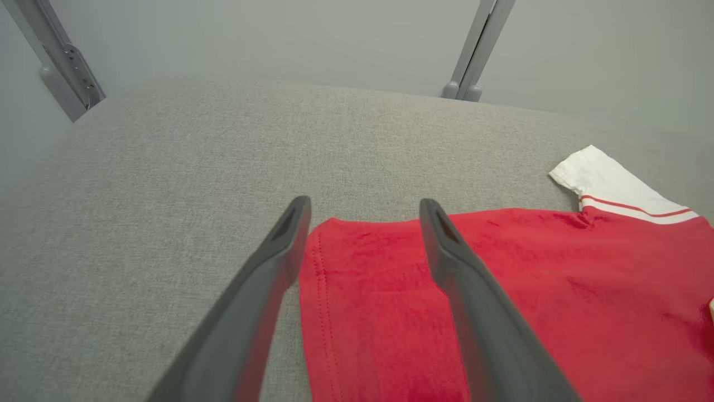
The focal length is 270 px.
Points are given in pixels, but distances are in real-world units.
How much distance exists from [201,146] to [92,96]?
2.321 feet

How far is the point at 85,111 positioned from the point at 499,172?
92.8cm

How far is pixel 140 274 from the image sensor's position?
0.608 feet

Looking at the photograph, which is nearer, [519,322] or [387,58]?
[519,322]

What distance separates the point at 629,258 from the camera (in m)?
0.226

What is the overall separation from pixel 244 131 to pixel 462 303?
0.925ft

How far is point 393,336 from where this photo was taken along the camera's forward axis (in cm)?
17.6

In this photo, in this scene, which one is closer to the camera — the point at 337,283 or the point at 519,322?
the point at 519,322

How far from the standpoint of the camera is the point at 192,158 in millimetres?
260

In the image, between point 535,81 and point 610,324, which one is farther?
point 535,81

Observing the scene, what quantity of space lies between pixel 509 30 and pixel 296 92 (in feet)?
1.901

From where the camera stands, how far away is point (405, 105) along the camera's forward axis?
0.371 metres

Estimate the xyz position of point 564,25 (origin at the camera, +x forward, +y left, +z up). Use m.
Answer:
(0.618, -0.491, 0.394)

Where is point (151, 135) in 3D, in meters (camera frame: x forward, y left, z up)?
(0.278, 0.214, 0.059)

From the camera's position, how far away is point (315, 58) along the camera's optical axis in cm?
68.3

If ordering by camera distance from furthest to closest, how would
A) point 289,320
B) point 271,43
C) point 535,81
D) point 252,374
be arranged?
point 535,81, point 271,43, point 289,320, point 252,374

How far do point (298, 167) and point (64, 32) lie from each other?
0.811 metres

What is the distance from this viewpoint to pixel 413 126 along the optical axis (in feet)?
1.092

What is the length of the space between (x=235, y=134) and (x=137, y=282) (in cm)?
16.4

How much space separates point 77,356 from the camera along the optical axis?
152 millimetres

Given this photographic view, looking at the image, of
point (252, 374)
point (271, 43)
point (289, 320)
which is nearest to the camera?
point (252, 374)

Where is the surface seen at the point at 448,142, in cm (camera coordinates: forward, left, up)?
(31.9, -10.8, 5.8)

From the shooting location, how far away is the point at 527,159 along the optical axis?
0.316 m
